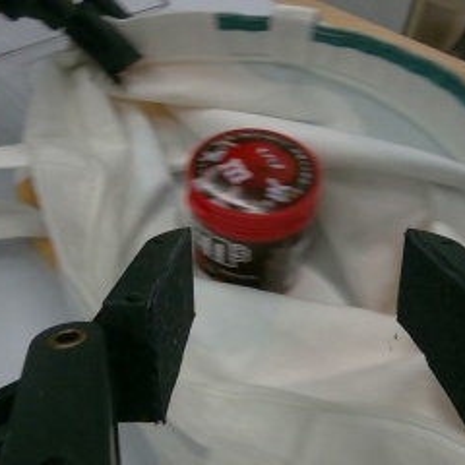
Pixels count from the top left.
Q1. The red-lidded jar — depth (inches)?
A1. 7.2

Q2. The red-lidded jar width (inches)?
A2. 2.3

